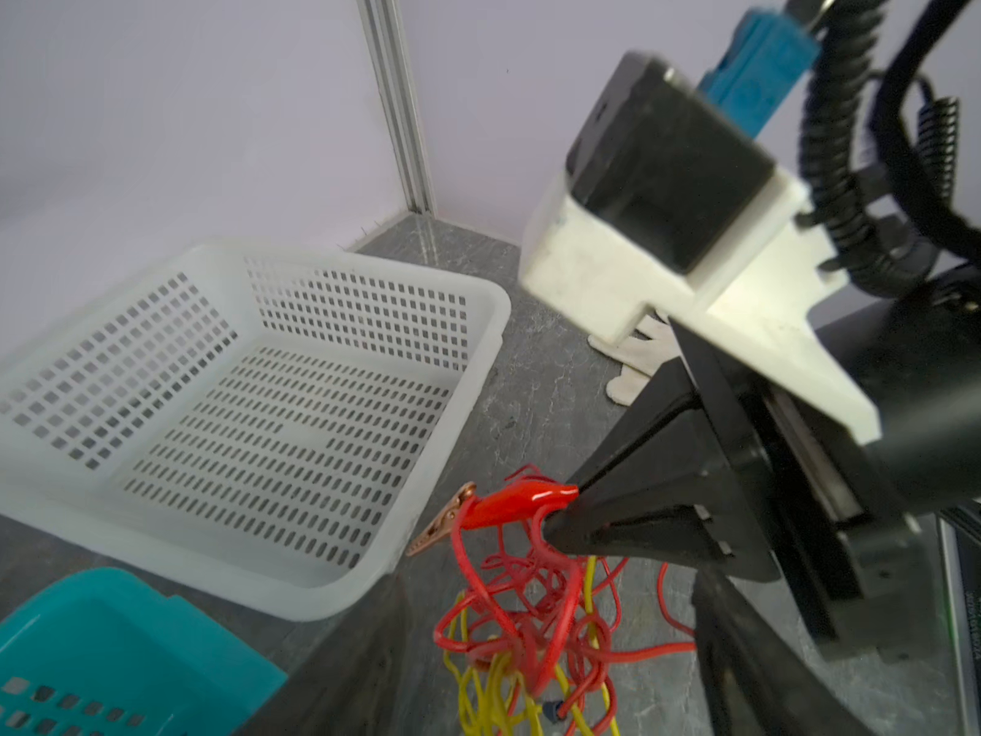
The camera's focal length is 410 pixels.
To slide the teal basket near column 108, row 657 away from the centre of the photo, which side of it should I push, left or right?
a) right
b) left
a)
Which side should I shove the teal basket near column 108, row 657 from, right or left, so it slides out of the frame across the more distant side edge?
a) left
b) right
a)
